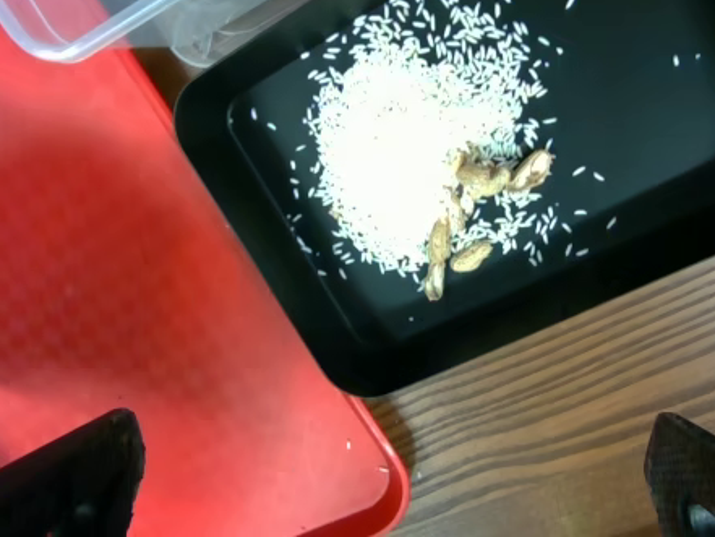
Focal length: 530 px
The red tray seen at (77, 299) lies roughly 0.316 metres from the fingertips.
